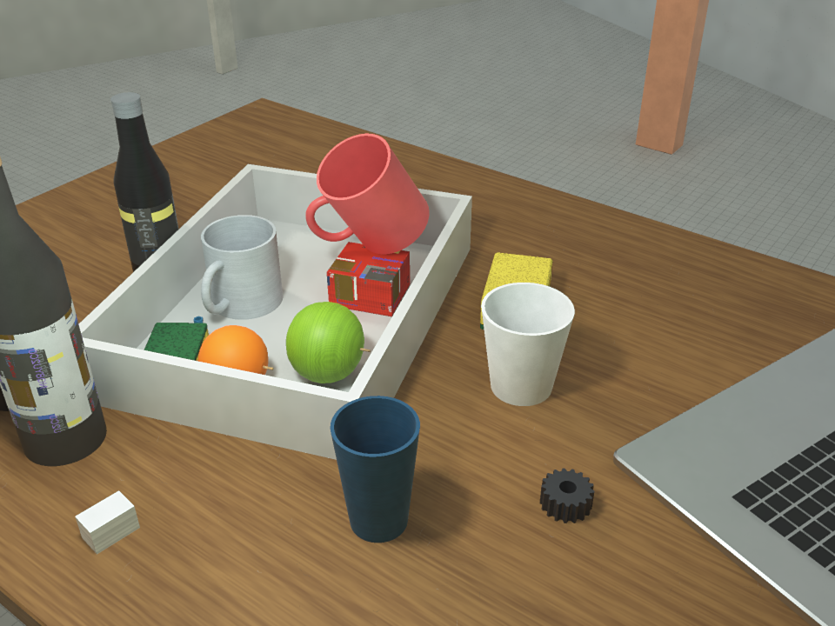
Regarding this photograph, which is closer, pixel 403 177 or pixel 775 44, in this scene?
pixel 403 177

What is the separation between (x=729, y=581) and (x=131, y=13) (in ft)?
12.058

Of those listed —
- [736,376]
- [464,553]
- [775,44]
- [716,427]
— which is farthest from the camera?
[775,44]

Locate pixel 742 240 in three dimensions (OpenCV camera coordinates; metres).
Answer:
(0.936, -0.209, 2.596)

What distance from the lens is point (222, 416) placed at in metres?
0.847

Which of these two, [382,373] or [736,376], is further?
[736,376]

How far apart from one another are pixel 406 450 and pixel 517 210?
600 mm

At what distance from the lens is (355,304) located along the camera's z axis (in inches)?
40.06

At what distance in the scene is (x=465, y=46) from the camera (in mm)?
3965

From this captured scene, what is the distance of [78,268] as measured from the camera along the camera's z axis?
3.621ft

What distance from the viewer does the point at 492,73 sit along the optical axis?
145.45 inches

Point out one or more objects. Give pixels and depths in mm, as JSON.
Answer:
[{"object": "block", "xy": [108, 522], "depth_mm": 737}, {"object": "mug", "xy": [241, 271], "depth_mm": 973}]

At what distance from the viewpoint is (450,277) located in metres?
1.061

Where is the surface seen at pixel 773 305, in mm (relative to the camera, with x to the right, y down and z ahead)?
(409, -8, 1035)

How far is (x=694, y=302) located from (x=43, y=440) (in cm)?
70.7

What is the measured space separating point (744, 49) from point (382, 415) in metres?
3.327

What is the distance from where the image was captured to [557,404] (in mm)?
895

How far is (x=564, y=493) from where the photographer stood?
769 mm
